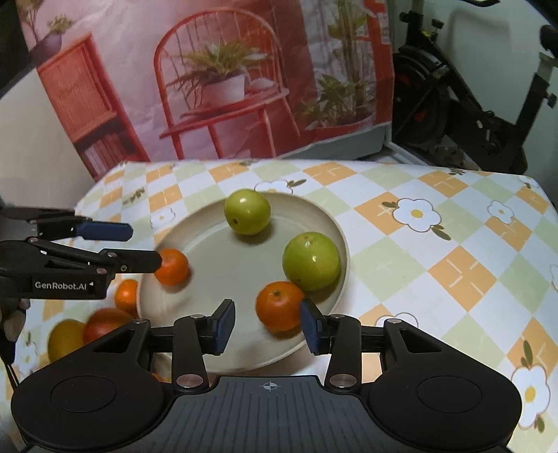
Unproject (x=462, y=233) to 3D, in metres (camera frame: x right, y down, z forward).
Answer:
(0.204, -0.011, 0.216)

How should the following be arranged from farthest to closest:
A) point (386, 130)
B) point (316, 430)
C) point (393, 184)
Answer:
point (386, 130)
point (393, 184)
point (316, 430)

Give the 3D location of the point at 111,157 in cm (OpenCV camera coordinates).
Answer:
(-50.6, -28.0, 70.7)

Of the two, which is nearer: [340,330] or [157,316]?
[340,330]

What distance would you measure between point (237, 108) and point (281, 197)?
0.65 metres

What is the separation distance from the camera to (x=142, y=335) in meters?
0.08

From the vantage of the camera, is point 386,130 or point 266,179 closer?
point 266,179

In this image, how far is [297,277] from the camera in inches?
7.62

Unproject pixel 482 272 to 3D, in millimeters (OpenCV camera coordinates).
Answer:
(201, 27, 181)

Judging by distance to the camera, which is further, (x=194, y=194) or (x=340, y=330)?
(x=194, y=194)

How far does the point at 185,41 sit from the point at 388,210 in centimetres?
74.2

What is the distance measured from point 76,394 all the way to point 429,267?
252 millimetres

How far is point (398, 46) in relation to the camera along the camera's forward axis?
785mm

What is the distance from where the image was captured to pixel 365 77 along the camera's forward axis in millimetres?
834

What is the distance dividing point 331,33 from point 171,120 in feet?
2.11

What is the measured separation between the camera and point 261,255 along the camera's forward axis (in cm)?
25.4

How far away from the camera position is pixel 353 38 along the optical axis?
70.8 cm

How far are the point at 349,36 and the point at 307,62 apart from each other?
0.22 metres

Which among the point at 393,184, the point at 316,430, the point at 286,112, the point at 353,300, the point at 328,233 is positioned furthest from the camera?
the point at 286,112

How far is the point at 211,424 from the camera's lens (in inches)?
1.70

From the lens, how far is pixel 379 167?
1.070 ft

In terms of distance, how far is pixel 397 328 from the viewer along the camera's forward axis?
80mm

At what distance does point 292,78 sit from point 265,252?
0.78m
